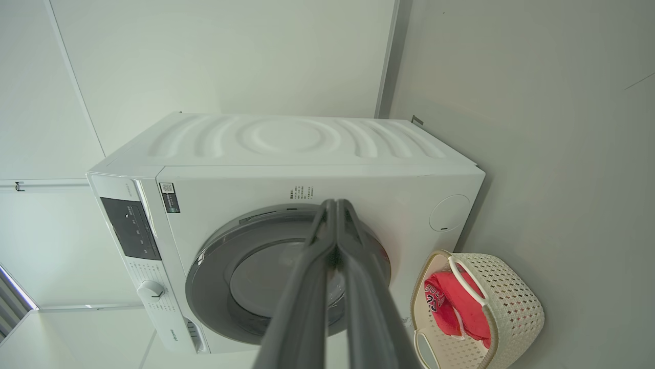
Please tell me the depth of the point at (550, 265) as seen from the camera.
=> 43.6 centimetres
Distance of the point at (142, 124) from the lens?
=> 92.3 centimetres
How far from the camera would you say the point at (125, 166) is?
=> 44.2 centimetres
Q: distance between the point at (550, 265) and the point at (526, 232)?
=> 7.3 centimetres
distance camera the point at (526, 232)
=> 48.4 centimetres
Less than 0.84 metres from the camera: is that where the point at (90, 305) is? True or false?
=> False
